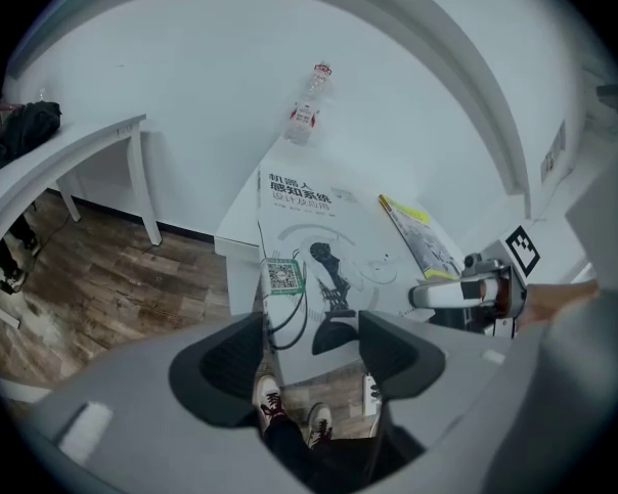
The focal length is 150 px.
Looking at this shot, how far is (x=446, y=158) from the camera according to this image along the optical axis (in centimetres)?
56.2

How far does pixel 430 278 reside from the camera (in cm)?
20.6

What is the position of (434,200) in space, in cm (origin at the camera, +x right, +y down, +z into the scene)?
(76.3, -27.4, 75.9)

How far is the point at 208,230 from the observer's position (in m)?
0.80

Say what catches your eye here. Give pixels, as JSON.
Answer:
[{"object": "plain white wall", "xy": [241, 61]}]

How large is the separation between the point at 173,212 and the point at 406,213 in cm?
106.9

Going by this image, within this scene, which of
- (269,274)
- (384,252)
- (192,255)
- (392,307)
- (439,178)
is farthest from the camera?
(192,255)

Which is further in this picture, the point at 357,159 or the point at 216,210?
the point at 216,210

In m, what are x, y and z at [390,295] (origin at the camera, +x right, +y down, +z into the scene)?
(0.080, 0.049, 0.140)

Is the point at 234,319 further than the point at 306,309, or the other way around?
the point at 306,309

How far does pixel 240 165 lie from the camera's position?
1.855 feet

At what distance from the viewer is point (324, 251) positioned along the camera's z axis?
0.482 feet

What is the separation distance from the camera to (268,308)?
0.10 meters

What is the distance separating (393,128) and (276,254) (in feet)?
2.39

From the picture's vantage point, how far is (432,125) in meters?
0.46

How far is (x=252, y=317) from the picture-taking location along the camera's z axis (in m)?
0.08

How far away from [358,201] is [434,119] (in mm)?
725

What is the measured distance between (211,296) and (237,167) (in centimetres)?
64.2
